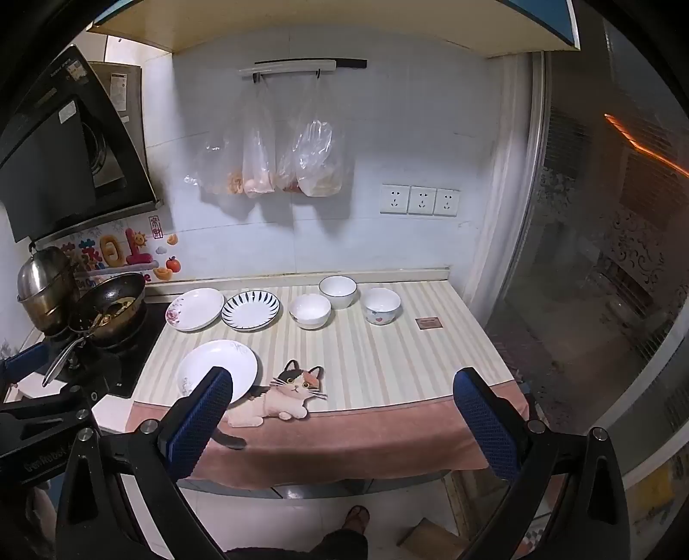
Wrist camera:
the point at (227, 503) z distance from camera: 848 mm.
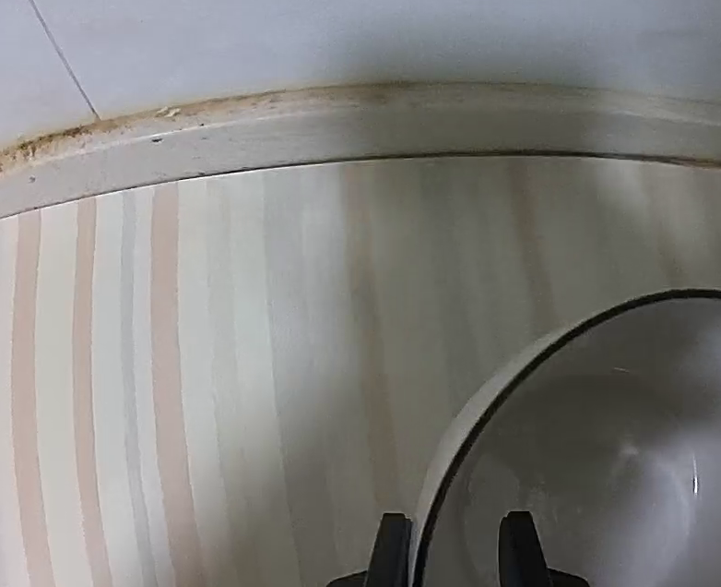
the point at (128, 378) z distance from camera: 261 mm.
